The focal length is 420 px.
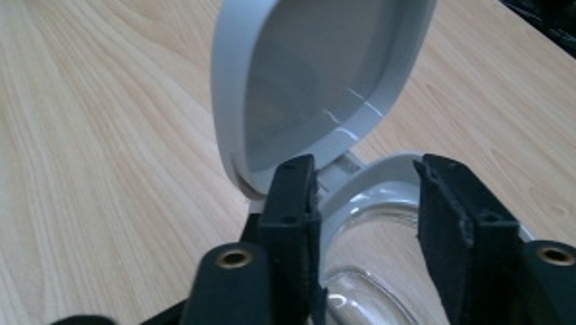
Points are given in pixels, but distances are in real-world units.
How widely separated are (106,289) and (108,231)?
0.105 feet

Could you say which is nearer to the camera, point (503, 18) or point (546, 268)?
point (546, 268)

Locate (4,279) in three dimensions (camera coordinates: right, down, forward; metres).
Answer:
(-0.134, 0.056, 0.215)

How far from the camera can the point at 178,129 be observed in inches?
11.07

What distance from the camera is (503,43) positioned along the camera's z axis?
393 mm

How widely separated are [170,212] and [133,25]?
17.1 centimetres

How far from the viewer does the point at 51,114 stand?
0.908 feet

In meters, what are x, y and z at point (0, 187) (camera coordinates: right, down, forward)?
(-0.154, 0.013, 0.243)

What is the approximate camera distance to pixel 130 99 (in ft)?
0.96

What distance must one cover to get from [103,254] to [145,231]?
0.075 ft

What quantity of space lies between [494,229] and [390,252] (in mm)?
177

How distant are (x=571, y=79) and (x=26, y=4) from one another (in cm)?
47.1

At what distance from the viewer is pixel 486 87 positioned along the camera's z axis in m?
0.35

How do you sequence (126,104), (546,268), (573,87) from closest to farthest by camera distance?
(546,268)
(126,104)
(573,87)

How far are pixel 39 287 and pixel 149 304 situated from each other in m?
0.05

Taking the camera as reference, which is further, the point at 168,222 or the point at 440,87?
the point at 440,87

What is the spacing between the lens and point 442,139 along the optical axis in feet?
1.00

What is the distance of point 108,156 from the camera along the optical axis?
263mm

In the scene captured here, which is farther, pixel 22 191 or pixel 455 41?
pixel 455 41

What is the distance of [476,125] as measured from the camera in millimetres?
318

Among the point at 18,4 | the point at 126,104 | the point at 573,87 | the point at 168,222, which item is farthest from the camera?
the point at 573,87

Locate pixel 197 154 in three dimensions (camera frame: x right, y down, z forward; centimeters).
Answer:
(-5.6, -0.5, 27.1)

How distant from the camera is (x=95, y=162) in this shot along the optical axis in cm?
25.9
